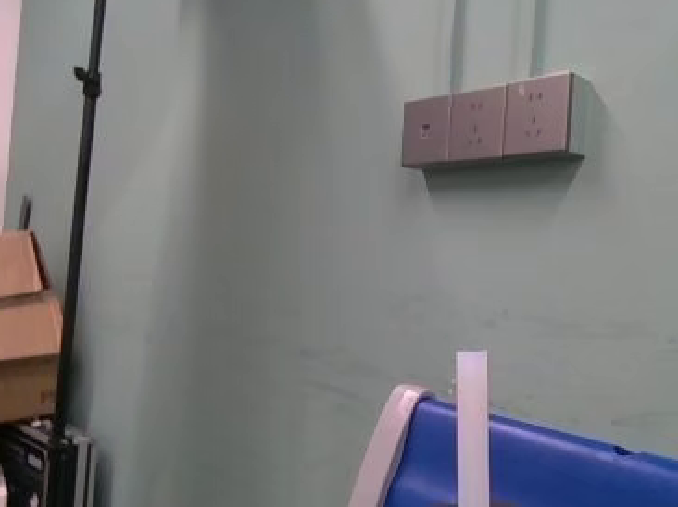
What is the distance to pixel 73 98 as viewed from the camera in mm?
2179

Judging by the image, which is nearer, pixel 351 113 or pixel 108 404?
pixel 351 113

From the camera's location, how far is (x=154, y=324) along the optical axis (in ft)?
5.346

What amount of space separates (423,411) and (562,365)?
16.63 inches

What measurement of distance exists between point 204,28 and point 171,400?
0.768 m

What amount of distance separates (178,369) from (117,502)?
434 mm

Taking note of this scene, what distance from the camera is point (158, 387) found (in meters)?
1.599

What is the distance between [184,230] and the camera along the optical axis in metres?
1.546

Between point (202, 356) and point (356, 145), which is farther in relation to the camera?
point (202, 356)

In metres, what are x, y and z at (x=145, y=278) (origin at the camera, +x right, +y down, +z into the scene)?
(-0.428, 0.057, 1.690)

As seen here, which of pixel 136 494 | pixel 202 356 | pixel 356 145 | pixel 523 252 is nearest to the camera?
pixel 523 252

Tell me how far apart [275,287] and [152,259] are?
0.503 meters

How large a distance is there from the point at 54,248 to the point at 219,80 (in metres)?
0.983

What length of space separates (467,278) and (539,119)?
0.726 ft

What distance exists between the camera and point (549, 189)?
0.814m

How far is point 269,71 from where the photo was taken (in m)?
1.327

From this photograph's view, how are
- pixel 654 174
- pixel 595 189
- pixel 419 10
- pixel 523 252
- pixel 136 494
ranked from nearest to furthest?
pixel 654 174, pixel 595 189, pixel 523 252, pixel 419 10, pixel 136 494

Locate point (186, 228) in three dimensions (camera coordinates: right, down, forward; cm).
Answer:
(-31.0, -5.1, 154.6)

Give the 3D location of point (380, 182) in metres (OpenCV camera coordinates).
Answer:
(0.061, -0.102, 1.055)

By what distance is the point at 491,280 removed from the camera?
873mm

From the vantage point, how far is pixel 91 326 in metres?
1.930

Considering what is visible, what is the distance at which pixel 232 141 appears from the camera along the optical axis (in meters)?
1.415
